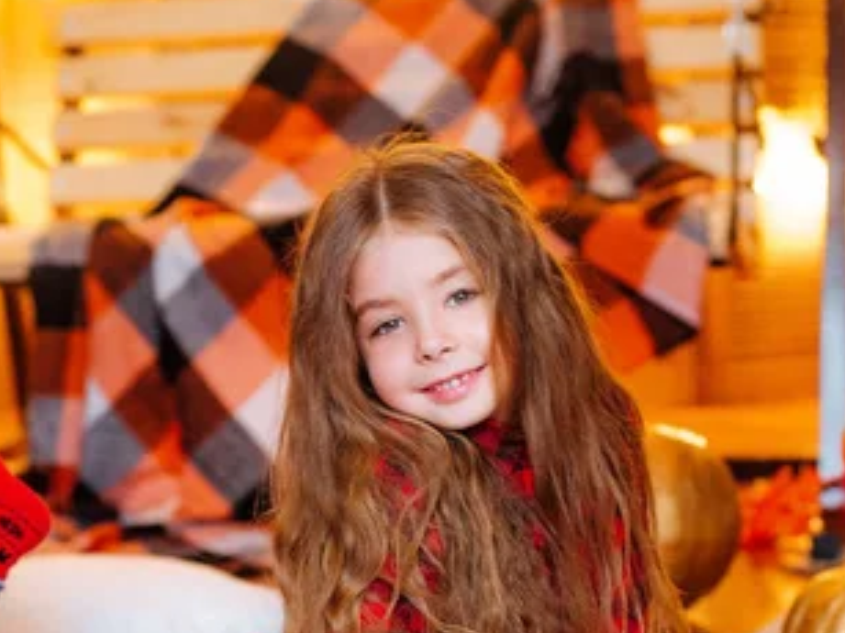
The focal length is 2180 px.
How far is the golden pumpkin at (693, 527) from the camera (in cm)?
286.3
